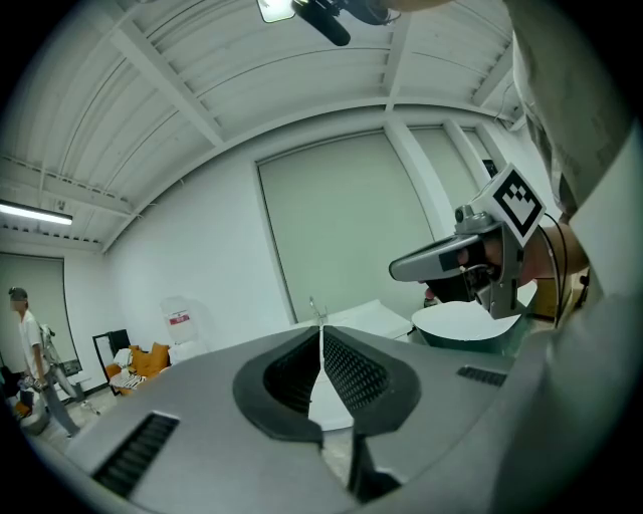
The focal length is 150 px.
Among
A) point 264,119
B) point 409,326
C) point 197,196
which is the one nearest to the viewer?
point 409,326

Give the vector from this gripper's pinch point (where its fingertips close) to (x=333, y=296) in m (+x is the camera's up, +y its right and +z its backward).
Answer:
(-0.338, 0.115, -1.276)

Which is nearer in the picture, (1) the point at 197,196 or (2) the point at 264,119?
(2) the point at 264,119

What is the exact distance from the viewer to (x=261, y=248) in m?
1.29

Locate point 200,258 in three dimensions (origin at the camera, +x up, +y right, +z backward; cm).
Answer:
(-3.8, -124.3, -134.6)

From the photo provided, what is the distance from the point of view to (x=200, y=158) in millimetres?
1251

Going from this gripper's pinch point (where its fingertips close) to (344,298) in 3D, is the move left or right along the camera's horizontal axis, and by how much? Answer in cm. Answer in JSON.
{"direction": "right", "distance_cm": 21.8}

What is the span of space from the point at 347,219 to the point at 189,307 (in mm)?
1892

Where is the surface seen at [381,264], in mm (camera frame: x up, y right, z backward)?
(-92, 582, -1380)

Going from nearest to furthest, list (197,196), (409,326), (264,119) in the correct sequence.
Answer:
1. (409,326)
2. (264,119)
3. (197,196)

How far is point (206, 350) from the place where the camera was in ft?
4.04

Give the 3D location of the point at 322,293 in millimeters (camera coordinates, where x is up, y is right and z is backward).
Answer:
(-364, 19, -1395)

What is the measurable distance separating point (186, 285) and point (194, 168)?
135.9 centimetres

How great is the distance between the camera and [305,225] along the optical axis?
1457 millimetres

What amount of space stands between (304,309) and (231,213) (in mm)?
1183

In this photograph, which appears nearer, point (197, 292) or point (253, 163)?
point (197, 292)

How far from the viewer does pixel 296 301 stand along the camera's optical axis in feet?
4.60

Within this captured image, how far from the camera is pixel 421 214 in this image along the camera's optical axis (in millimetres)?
1390

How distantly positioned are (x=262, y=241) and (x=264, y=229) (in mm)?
124

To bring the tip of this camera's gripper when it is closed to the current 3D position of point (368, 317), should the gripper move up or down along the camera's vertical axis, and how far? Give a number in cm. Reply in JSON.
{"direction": "down", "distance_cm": 40.8}

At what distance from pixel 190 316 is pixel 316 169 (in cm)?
208.0

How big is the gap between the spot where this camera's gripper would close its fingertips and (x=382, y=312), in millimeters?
1066

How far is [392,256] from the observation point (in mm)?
1379

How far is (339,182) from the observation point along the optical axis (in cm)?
147.1

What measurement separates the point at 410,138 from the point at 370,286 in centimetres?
169.6

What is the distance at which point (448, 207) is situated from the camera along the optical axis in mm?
1212

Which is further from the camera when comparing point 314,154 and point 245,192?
point 314,154
